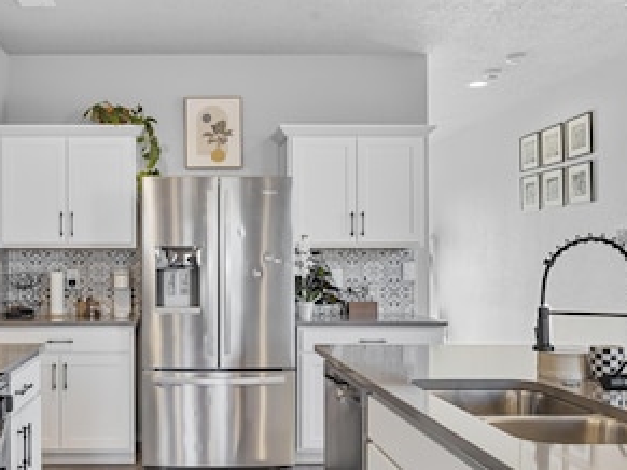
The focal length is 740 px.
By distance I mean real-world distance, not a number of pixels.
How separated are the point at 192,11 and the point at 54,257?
72.5 inches

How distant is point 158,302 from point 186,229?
45cm

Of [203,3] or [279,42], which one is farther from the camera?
[279,42]

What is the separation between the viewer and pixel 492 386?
224cm

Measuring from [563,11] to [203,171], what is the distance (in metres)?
2.34

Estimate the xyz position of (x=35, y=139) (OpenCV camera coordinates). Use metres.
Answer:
(-1.72, -0.60, 4.41)

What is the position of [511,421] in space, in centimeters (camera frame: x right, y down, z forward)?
(47, 46, 194)

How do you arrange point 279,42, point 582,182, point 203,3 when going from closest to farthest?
point 203,3, point 279,42, point 582,182

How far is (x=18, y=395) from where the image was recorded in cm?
248

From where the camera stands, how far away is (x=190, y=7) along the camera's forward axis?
4.09 metres

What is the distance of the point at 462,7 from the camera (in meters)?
4.39

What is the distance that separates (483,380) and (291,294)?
7.27 ft

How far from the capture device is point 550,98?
6.66 m

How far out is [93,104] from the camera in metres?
4.83

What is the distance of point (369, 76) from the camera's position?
528 centimetres

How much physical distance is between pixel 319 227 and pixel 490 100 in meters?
2.95

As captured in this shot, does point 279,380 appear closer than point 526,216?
Yes

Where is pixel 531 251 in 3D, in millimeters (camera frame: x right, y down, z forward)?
(1867, 147, 7031)

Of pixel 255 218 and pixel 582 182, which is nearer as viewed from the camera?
pixel 255 218

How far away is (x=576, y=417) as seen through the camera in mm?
1991

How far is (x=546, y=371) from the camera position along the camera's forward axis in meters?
2.29

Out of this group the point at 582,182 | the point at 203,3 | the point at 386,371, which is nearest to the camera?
the point at 386,371

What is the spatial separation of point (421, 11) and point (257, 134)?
1.33m
